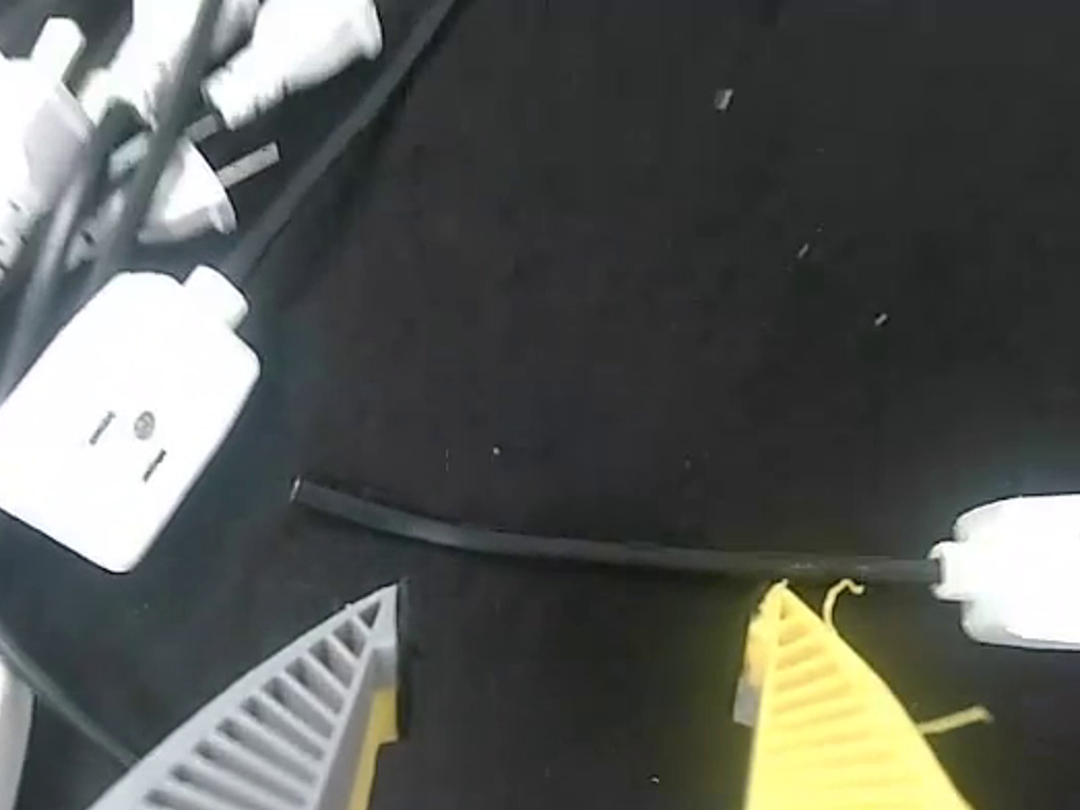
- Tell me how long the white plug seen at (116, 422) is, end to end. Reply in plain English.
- Along its longest axis, the white plug seen at (116, 422) measures 5.7 cm.
